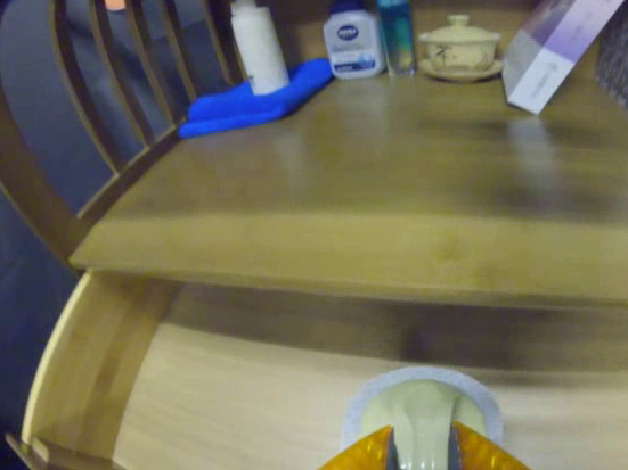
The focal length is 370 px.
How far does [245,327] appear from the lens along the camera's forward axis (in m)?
0.299

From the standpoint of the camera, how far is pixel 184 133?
36.7 centimetres

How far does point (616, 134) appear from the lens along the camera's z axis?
0.648 feet

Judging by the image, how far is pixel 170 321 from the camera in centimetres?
33.3

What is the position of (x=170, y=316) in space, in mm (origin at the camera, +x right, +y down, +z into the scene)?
(-148, 84, 337)

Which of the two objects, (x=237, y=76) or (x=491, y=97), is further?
(x=237, y=76)

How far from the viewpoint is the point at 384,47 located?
349mm

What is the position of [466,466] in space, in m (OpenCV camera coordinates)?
(0.043, 0.084, 0.087)

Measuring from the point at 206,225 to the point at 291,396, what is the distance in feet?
0.477

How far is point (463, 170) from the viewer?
200mm

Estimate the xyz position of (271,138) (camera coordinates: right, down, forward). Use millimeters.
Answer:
(-40, -94, 302)

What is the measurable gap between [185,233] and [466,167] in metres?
0.181

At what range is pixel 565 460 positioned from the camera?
13.9cm

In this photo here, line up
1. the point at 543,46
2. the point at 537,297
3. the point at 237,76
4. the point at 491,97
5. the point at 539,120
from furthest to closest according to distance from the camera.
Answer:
the point at 237,76 > the point at 491,97 > the point at 539,120 > the point at 543,46 > the point at 537,297

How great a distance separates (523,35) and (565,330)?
31.6 centimetres

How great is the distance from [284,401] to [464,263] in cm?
17.6

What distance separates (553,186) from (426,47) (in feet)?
0.750

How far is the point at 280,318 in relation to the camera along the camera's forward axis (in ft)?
0.969

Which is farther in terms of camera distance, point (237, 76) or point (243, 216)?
point (237, 76)

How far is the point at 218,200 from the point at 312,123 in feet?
0.381

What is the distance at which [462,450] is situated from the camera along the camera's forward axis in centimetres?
9.8

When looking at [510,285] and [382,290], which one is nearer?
[510,285]

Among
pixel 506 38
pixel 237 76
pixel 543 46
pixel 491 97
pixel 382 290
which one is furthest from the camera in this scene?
pixel 237 76
